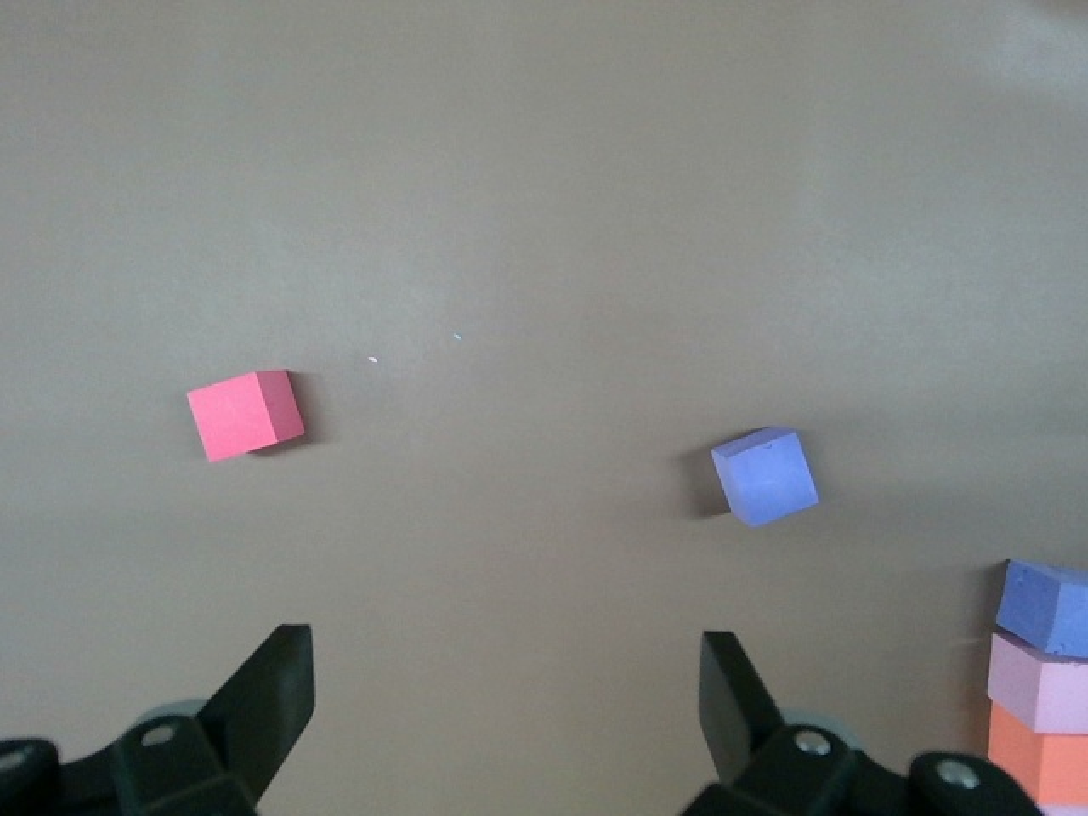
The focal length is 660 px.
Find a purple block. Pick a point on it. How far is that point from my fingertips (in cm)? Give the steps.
Where the fingertips would meet: at (508, 664), depth ≈ 16.4 cm
Purple block: at (760, 466), depth ≈ 52.2 cm
Forward = object depth - fingertip depth = 52.2 - 16.4 = 35.8 cm
Right of the fingertips ≈ 17.8 cm
Down from the fingertips ≈ -2.2 cm
Total distance = sqrt(forward^2 + right^2 + down^2) = sqrt(35.8^2 + 17.8^2 + (-2.2)^2) = 40.0 cm
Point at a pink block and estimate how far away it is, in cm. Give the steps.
Location: (243, 415)
Opposite edges: (235, 377), (256, 447)
Apparent size = sqrt((256 - 235)^2 + (447 - 377)^2) = 73 px
Physical size ≈ 5.8 cm
Distance from the camera = focal length * physical size / apparent size = 660 * 5.8 / 73 = 52.4 cm
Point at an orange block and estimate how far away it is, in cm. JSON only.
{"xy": [1048, 764], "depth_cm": 53.4}
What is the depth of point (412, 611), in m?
0.596
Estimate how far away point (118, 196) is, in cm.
56.7
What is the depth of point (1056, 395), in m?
0.570
